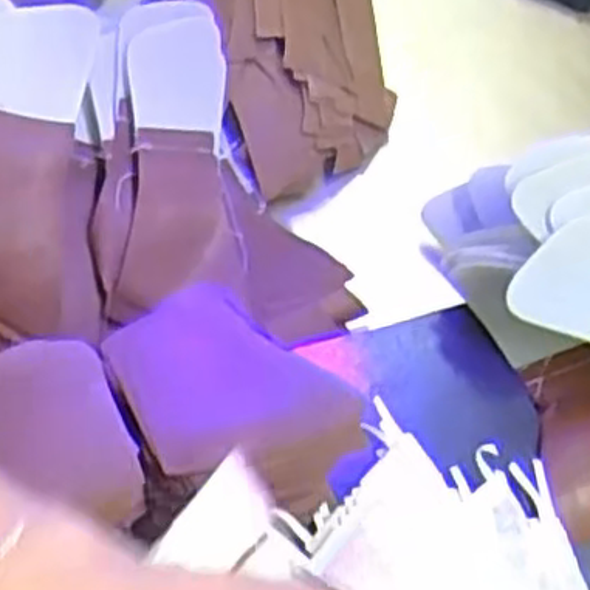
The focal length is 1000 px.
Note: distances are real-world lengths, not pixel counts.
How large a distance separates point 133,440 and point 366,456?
0.094 meters

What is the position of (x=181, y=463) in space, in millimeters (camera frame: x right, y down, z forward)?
(-40, 60, 354)

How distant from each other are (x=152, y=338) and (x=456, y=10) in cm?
34.0

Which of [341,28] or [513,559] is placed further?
[341,28]

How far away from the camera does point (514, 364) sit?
0.444m

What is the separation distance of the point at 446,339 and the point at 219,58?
17.2 centimetres

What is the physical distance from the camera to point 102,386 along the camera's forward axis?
1.216ft

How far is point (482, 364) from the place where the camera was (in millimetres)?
447

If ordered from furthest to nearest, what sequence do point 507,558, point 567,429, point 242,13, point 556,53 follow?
point 556,53 → point 242,13 → point 567,429 → point 507,558

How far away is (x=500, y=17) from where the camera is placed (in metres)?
0.619

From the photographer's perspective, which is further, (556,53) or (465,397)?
(556,53)

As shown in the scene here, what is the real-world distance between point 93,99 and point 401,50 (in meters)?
0.216

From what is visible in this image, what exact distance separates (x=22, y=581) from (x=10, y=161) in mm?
235

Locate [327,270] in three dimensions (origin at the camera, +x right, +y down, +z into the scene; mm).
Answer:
(15, -12, 471)

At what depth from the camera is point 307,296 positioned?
0.471 metres

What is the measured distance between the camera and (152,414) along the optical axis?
0.366 meters

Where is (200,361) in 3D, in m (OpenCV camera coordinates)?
(-0.036, 0.025, 0.380)

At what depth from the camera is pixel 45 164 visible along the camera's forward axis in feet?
1.434

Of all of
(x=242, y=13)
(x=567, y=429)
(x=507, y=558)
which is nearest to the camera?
(x=507, y=558)

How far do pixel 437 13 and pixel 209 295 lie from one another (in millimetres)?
305

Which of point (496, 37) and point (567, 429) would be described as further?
point (496, 37)

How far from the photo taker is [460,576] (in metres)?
0.367

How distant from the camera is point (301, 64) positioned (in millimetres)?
520
